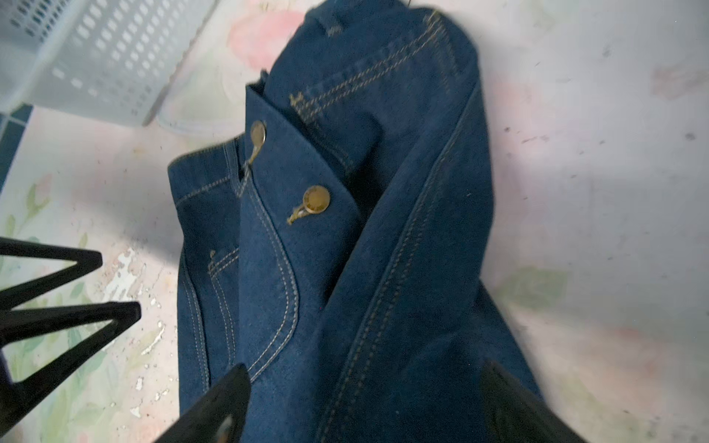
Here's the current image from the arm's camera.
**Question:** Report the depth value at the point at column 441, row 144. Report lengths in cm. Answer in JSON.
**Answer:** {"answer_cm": 15.2}

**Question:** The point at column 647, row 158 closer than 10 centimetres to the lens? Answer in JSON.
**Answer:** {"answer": false}

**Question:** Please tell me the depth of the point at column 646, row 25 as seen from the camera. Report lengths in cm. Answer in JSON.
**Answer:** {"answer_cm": 18.6}

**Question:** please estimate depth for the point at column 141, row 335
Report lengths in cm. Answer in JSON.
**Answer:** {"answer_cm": 27.0}

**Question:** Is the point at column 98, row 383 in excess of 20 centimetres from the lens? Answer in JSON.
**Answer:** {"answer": true}

